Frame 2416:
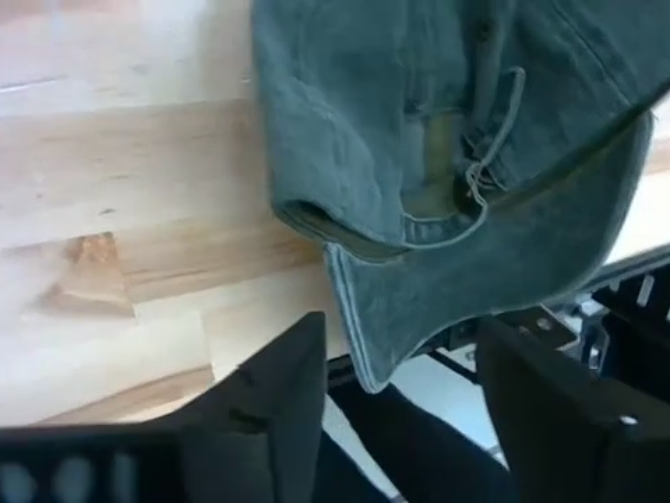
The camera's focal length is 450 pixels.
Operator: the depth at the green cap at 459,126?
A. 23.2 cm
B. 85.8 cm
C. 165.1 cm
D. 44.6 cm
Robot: A
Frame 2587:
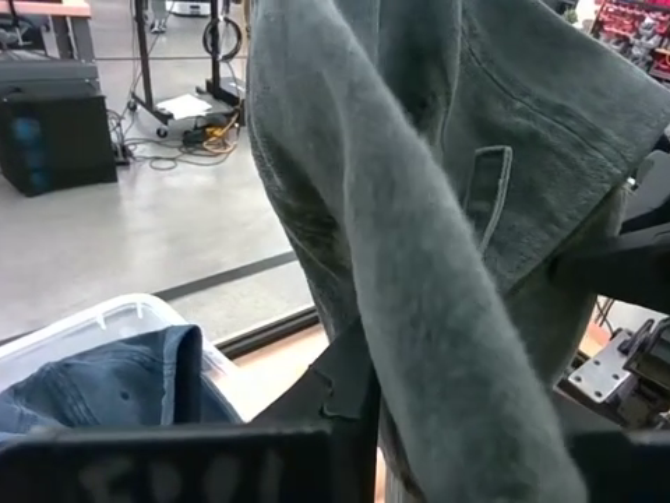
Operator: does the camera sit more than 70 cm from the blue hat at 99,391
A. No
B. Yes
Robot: A
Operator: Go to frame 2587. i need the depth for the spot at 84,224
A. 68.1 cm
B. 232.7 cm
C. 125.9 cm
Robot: B
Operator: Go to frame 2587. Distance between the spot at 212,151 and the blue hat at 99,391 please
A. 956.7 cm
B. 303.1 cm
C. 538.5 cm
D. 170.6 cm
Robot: B
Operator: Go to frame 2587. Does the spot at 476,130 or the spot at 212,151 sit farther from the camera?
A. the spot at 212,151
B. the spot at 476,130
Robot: A
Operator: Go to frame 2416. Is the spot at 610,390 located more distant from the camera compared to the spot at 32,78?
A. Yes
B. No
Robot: B
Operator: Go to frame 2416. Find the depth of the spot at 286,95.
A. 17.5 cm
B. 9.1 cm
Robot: A
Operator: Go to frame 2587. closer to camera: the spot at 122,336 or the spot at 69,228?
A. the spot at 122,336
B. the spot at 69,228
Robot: A
